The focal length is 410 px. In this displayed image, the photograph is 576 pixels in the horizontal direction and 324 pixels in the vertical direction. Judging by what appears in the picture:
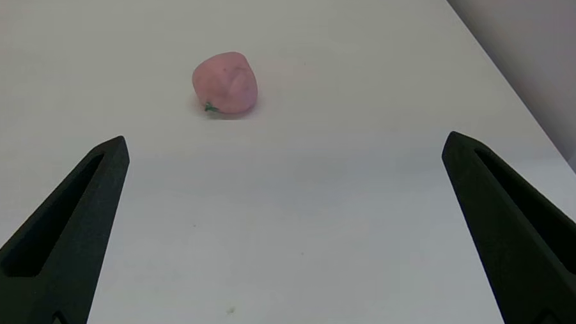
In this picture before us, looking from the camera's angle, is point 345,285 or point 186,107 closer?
point 345,285

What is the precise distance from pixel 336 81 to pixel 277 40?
0.107 meters

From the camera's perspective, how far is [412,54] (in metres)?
0.494

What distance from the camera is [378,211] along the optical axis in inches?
12.69

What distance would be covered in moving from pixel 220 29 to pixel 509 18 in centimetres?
34.0

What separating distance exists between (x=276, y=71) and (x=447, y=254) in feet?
0.847

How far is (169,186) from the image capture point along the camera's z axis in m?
0.327

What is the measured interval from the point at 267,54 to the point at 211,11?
13.5 cm

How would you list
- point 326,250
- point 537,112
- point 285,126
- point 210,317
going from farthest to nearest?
point 537,112, point 285,126, point 326,250, point 210,317

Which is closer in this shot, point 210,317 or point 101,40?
point 210,317

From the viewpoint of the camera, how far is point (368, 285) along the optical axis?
10.88 inches

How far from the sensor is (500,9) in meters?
0.518

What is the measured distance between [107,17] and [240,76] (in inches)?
10.77

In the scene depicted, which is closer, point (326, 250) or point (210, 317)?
point (210, 317)

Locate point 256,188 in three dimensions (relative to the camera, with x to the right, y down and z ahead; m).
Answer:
(-0.026, 0.021, 0.332)

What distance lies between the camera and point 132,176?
0.332 metres

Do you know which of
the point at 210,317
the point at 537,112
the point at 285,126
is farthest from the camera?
the point at 537,112

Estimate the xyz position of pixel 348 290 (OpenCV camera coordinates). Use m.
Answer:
(0.039, 0.084, 0.273)

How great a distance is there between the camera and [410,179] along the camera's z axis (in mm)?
349

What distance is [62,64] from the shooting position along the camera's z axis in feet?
1.469

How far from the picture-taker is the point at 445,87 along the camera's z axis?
1.473 feet

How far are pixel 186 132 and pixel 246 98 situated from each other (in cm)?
6.5

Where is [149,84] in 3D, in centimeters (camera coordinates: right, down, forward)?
(-14.8, -8.2, 42.6)
